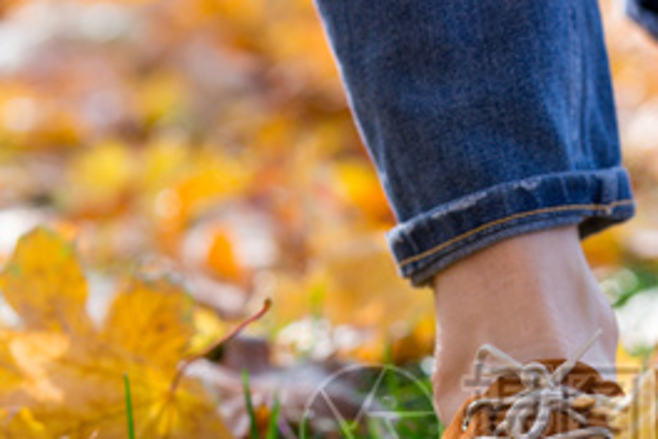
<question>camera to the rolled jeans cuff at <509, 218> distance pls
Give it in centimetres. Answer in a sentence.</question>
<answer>In camera coordinates, the rolled jeans cuff at <509, 218> has a depth of 103.7 cm.</answer>
